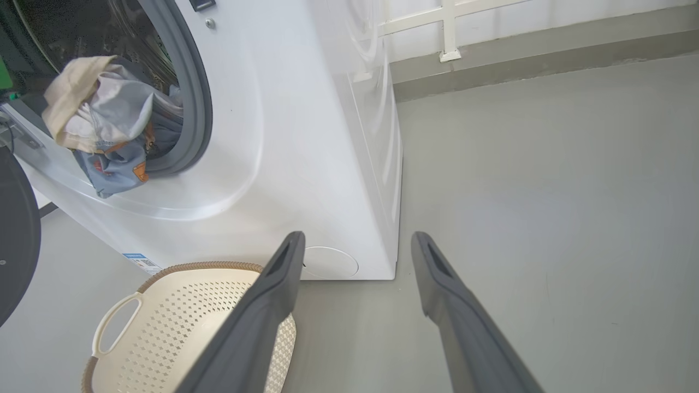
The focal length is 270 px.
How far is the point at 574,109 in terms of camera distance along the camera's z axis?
2.094 ft

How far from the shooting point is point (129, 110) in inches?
11.13

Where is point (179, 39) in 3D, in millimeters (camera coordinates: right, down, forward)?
(-153, -142, 238)

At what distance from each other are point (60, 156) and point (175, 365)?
39.3cm

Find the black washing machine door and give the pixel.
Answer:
(16, 240)

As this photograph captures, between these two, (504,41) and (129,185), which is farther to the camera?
(504,41)

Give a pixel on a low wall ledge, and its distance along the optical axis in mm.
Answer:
(546,49), 767 mm

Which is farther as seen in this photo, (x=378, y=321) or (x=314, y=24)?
(x=378, y=321)

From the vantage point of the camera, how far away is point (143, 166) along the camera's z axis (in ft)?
1.053

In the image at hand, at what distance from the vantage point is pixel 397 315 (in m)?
0.422

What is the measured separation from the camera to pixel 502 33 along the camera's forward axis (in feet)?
2.938

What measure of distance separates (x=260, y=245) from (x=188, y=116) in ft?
0.727

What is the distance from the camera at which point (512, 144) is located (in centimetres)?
61.8

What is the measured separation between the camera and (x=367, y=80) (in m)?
0.359

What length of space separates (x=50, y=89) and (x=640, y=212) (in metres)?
0.816

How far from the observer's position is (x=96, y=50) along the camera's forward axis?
0.493 meters

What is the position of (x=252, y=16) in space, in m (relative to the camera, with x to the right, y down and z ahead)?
(-0.073, -0.137, 0.201)

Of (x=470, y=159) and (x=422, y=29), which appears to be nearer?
(x=470, y=159)

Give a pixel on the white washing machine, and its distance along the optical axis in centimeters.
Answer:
(306, 136), 26.8 centimeters

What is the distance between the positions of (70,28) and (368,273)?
0.671 metres
